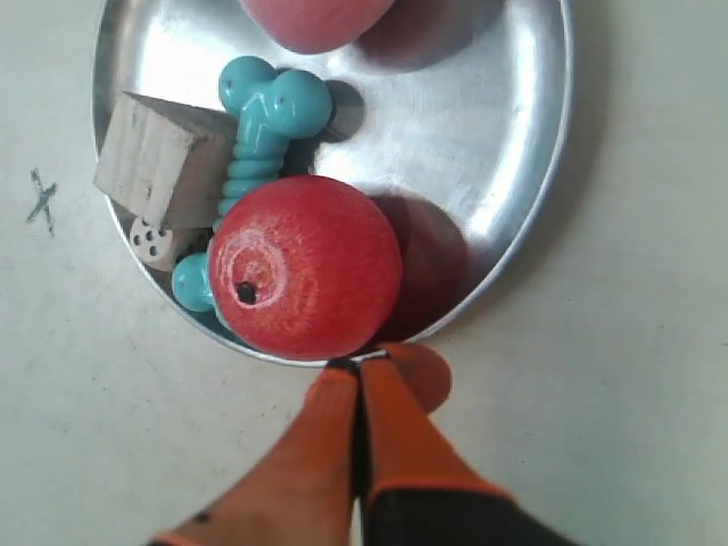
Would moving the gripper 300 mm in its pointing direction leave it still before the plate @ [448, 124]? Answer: no
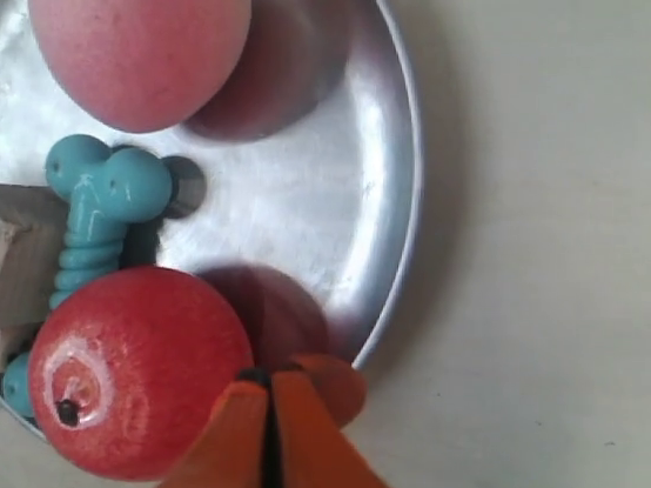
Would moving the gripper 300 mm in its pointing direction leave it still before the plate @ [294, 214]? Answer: no
